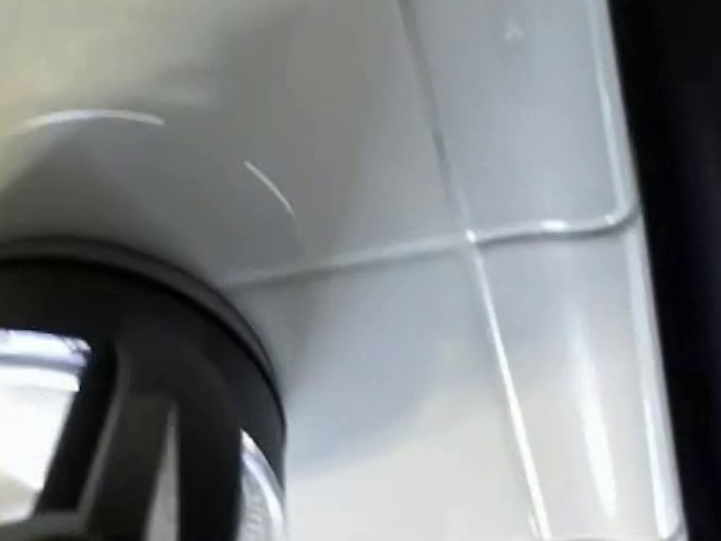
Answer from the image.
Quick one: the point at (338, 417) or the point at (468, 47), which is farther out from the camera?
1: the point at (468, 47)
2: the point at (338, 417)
2

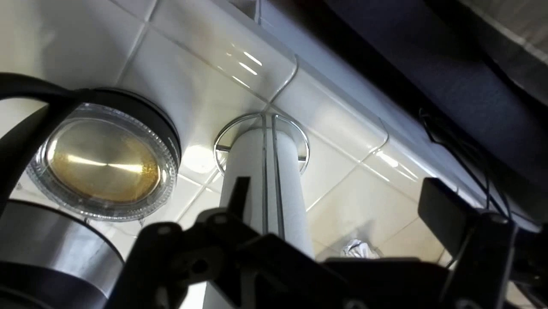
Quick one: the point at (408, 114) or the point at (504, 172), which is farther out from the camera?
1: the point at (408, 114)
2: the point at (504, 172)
2

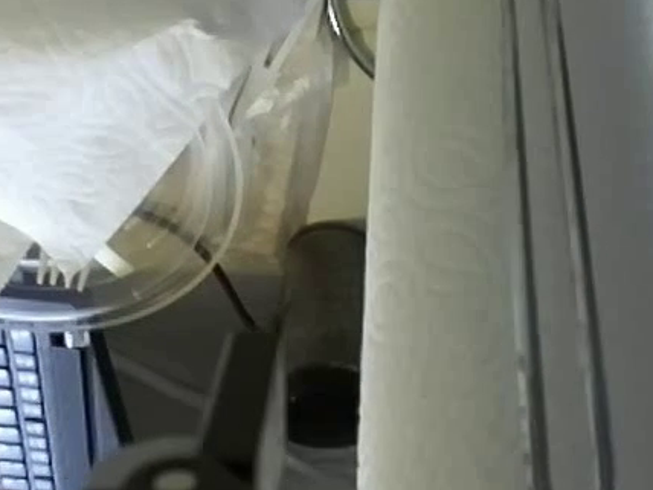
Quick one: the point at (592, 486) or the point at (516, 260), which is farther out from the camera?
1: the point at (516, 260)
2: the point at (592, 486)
1

